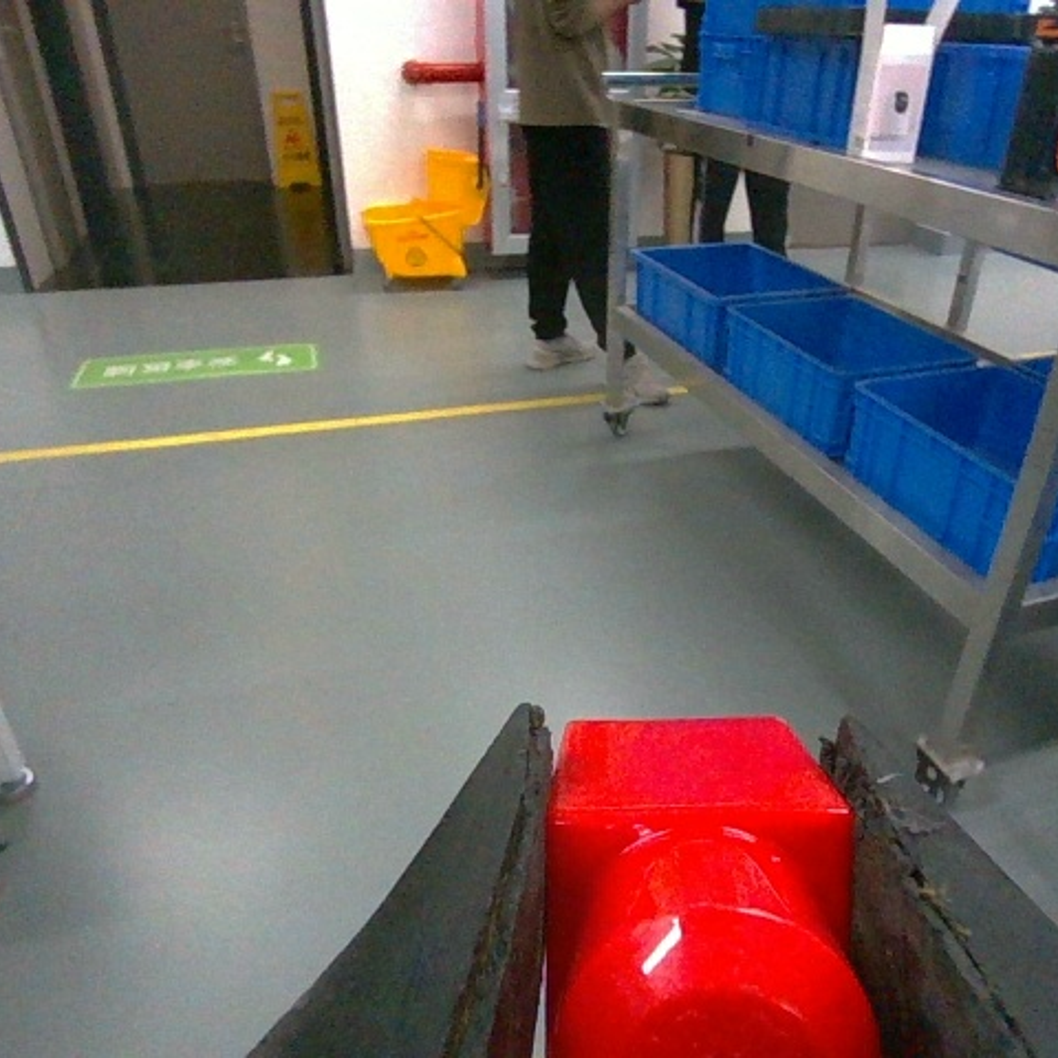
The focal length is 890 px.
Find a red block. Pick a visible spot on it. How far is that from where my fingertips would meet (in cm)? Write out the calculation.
Where the fingertips would meet: pixel (673, 750), depth: about 10.1 cm
Red block: pixel (697, 832), depth: about 8.6 cm
Forward = object depth - fingertip depth = 8.6 - 10.1 = -1.5 cm
Right of the fingertips: about 0.1 cm
Down from the fingertips: about 0.5 cm
Total distance = sqrt(forward^2 + right^2 + down^2) = sqrt((-1.5)^2 + 0.1^2 + 0.5^2) = 1.6 cm
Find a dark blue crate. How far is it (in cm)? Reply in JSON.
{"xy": [799, 353], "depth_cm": 164.0}
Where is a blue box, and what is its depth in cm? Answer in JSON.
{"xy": [686, 285], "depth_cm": 201.9}
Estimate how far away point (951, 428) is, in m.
1.650
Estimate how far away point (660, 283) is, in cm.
215.3
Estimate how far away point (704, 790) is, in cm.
9.0
